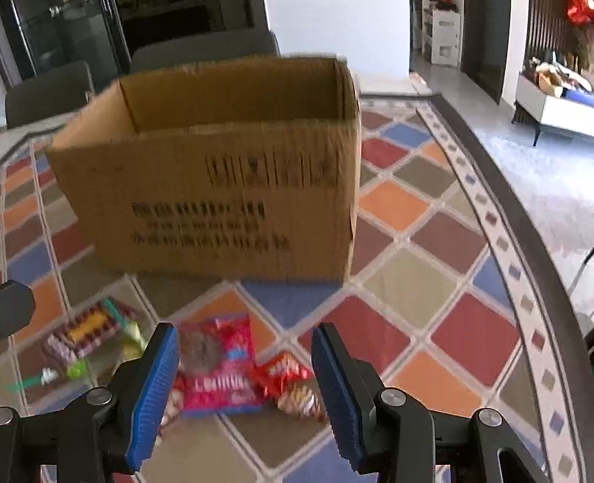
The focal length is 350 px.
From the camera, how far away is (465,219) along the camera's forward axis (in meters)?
0.339

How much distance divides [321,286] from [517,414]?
0.197 m

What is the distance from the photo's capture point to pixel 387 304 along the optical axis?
274 millimetres

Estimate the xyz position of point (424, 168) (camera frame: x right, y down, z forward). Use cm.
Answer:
(16.3, -9.0, 40.8)

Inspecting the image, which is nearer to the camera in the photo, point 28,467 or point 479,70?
point 28,467

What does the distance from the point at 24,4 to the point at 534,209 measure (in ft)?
9.462

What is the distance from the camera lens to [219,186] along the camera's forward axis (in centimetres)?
21.7

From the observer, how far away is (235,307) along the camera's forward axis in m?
0.278

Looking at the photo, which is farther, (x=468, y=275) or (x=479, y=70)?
(x=479, y=70)

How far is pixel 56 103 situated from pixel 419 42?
3575 millimetres

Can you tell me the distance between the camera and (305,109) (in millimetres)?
318

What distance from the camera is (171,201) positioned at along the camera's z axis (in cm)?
23.0

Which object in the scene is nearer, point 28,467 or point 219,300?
point 28,467

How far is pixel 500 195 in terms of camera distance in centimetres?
36.3

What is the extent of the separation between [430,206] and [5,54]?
2.183 meters

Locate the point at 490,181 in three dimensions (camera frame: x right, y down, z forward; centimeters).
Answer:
(24.7, -7.3, 38.3)

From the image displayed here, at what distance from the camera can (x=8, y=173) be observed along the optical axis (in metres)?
0.508

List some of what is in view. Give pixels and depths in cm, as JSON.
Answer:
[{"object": "pink bag", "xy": [221, 371], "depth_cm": 21.6}, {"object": "wafer pack", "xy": [92, 329], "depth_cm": 23.5}, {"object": "red packet", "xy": [288, 374], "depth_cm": 21.8}]
